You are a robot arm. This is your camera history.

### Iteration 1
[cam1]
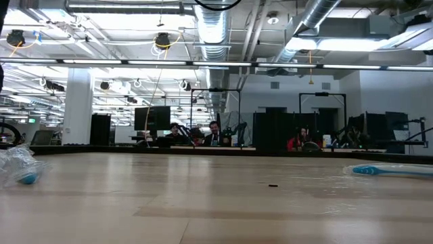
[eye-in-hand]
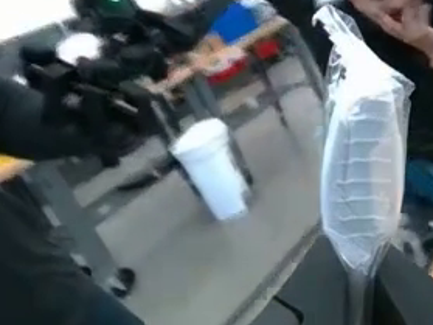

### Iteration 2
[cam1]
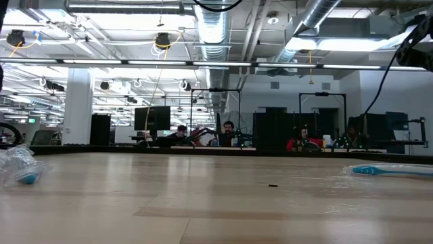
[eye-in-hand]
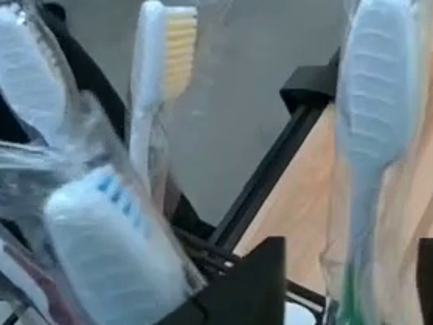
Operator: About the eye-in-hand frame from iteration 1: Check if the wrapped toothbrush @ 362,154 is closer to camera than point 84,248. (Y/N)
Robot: Y
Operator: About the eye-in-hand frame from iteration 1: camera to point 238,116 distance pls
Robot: about 13.9 feet
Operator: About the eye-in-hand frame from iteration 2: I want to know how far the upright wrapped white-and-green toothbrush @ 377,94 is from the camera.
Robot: about 0.3 feet
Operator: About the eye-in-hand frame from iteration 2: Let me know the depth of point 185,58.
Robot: about 0.5 feet
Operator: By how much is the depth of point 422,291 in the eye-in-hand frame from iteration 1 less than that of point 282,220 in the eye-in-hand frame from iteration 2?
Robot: 0.8 feet
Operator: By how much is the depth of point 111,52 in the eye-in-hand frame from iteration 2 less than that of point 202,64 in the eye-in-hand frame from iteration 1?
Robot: 3.9 feet
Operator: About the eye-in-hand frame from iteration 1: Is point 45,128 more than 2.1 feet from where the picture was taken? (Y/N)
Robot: Y
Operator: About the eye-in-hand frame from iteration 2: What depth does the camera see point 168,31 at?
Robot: about 0.5 feet
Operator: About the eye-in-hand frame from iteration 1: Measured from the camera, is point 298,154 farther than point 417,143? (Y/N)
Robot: Y
